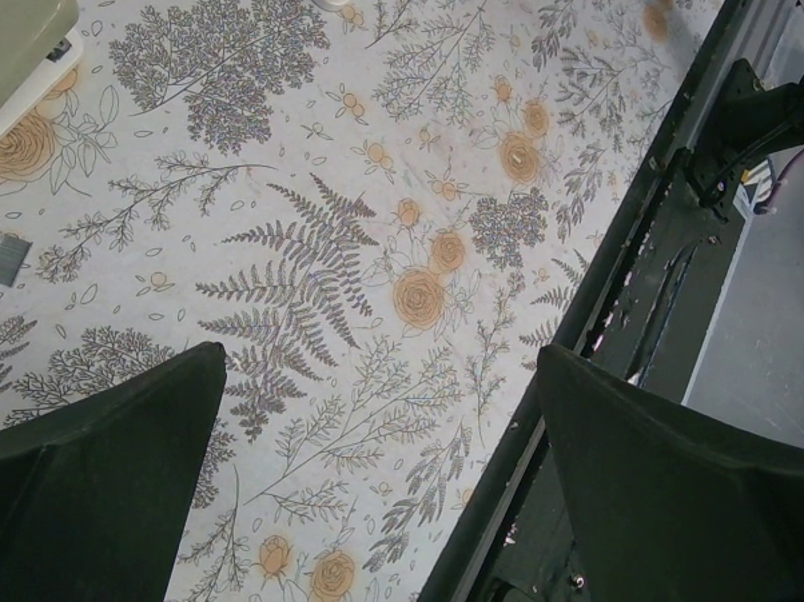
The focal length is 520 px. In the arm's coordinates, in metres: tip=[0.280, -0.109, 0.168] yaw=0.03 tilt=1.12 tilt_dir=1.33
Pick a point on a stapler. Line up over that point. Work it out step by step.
Stapler: pixel (20, 40)
Spot straight below the gripper: (243, 366)
Offset right in the picture ≈ -0.108 m
Offset up in the picture ≈ 0.124 m
Picture right, in the arm's axes = (cos(yaw), sin(yaw)) = (cos(0.03), sin(0.03)) = (1.000, 0.030)
Picture up, in the arm's axes = (-sin(yaw), cos(yaw)) = (-0.030, 1.000)
Move = offset right * picture right + offset up * picture up = -0.108 * (1.000, 0.030) + 0.124 * (-0.030, 1.000) = (-0.112, 0.121) m
New position = tip + move = (0.280, -0.109) + (-0.112, 0.121) = (0.168, 0.012) m
Distance to move = sqrt((-0.112)^2 + 0.121^2) = 0.165 m
Lined up to begin with (within 0.02 m)? 0.165 >= 0.02, so no
